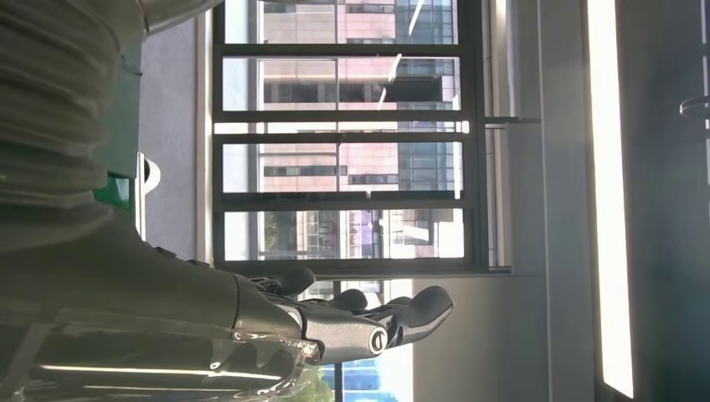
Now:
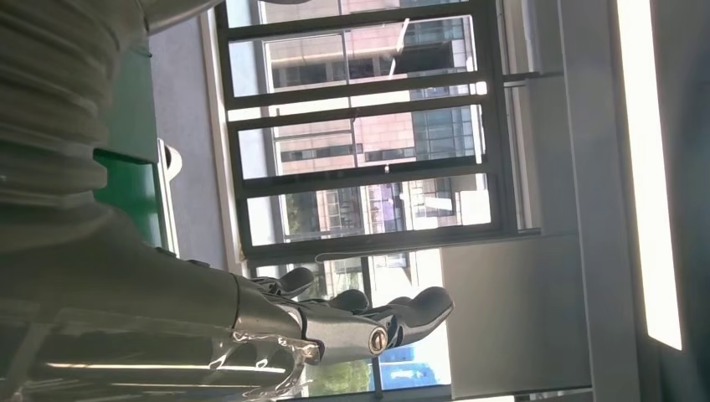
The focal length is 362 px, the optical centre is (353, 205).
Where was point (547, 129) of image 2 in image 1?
[523, 171]
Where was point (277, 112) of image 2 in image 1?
[265, 129]
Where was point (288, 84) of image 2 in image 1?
[279, 100]
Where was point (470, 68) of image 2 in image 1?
[455, 106]
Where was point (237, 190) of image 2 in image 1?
[215, 203]
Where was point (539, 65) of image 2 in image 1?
[519, 111]
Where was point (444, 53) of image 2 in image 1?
[433, 86]
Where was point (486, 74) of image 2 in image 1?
[470, 115]
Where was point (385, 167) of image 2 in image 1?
[367, 193]
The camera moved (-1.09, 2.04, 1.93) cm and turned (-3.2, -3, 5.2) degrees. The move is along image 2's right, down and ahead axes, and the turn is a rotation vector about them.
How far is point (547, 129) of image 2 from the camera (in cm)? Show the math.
In image 1: (523, 171)
Lens distortion: small
Corrected for the turn = (523, 171) rotated by (3.2, 3, -5.2) degrees = (543, 133)
Shift in x = 543 - 547 = -4 px, too small to triangulate
Estimated depth ≈ 196.1 cm
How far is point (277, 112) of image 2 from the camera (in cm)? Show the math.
In image 1: (265, 129)
Lens distortion: small
Corrected for the turn = (265, 129) rotated by (3.2, 3, -5.2) degrees = (276, 116)
Shift in y = 116 - 112 = 4 px, too small to triangulate
Estimated depth ≈ 216.7 cm
